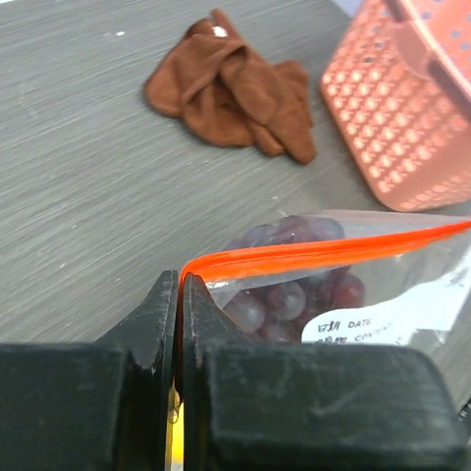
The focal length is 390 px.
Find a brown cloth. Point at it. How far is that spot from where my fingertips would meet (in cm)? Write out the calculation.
Where the fingertips would meet: at (176, 281), depth ≈ 14.9 cm
Brown cloth: at (214, 83), depth ≈ 45.9 cm
Ahead = object depth − fingertip depth = 45.9 − 14.9 = 31.0 cm
Right of the fingertips ≈ 4.0 cm
Down from the fingertips ≈ -20.0 cm
Straight-line distance = √(ahead² + right² + down²) = √(31.0² + 4.0² + (-20.0)²) = 37.1 cm
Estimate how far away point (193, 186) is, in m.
0.435
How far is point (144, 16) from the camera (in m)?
0.541
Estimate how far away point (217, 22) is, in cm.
53.6
